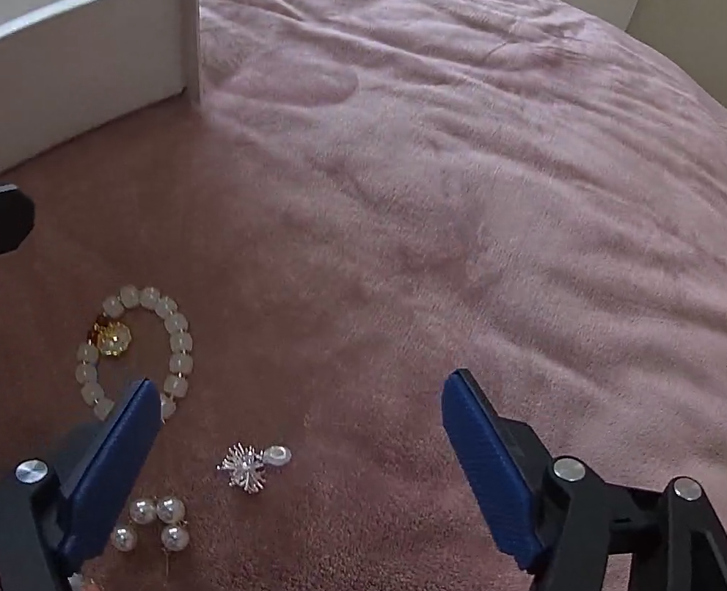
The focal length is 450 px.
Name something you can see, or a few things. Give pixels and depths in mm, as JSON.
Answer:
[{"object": "silver starburst brooch", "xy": [246, 463], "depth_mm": 172}, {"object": "pink bedspread", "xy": [486, 136], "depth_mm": 305}]

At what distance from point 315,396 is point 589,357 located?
14.4cm

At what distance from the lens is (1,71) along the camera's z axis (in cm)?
15.8

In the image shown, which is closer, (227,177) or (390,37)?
(227,177)

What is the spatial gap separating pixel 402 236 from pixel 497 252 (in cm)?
5.5

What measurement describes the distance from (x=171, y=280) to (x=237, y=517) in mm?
115

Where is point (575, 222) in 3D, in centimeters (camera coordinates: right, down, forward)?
(14.0, -4.5, 27.0)

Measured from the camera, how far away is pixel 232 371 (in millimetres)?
190

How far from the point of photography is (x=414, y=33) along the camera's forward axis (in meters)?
0.387

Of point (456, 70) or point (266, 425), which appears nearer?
point (266, 425)

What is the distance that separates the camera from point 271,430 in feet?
0.593

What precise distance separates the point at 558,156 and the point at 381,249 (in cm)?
17.4

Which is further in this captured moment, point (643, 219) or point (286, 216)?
point (643, 219)

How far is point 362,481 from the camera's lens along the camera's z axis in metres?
0.175

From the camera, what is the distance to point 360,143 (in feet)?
0.908

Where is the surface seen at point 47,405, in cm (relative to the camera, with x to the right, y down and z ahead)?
(-14.1, 5.4, 16.4)

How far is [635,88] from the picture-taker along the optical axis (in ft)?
1.340

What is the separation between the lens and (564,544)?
2.28 inches
